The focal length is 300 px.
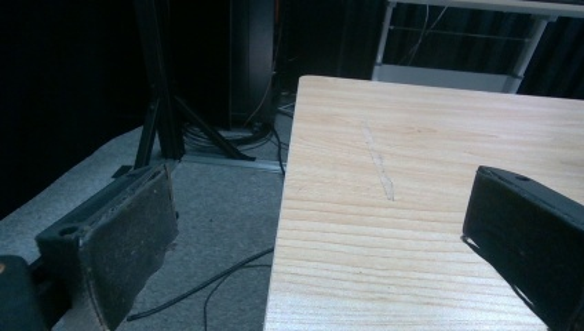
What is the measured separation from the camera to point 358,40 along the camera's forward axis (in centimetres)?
169.9

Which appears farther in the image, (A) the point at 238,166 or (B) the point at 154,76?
(A) the point at 238,166

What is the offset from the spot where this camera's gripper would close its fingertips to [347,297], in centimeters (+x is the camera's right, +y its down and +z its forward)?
(1.9, 6.0, 4.0)

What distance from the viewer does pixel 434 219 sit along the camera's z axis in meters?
0.209

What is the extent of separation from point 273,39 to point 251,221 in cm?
83.1

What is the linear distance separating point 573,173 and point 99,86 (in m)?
1.509

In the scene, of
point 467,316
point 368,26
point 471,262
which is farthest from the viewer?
point 368,26

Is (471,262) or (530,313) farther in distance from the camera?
(471,262)

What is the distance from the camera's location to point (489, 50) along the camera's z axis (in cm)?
165.8

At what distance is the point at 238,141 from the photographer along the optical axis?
1.567 m

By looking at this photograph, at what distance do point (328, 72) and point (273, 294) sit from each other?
1.794m

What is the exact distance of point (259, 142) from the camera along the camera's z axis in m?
1.605

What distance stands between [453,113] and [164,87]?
105.6 centimetres

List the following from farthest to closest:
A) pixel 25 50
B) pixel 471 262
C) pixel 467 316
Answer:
1. pixel 25 50
2. pixel 471 262
3. pixel 467 316

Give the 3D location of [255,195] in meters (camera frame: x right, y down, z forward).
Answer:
(-0.155, 0.124, 1.264)

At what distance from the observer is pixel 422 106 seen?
41.5 cm

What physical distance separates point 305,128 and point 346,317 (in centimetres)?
21.4

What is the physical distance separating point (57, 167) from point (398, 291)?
1391mm

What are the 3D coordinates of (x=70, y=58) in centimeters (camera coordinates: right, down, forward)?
(-83.3, -40.3, 111.6)

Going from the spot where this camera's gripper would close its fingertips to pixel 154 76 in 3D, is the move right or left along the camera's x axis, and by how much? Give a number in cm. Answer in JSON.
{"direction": "left", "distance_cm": 52.6}

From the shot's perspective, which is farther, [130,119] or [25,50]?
[130,119]

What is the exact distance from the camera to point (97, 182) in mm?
1221

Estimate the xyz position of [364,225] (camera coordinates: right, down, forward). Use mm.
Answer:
(48, 40, 200)

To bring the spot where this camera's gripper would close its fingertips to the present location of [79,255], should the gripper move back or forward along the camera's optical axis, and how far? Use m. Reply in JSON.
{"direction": "back", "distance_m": 0.059}

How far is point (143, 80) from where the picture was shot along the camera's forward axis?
1529mm

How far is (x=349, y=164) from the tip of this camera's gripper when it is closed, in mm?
156

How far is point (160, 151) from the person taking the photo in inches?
54.35
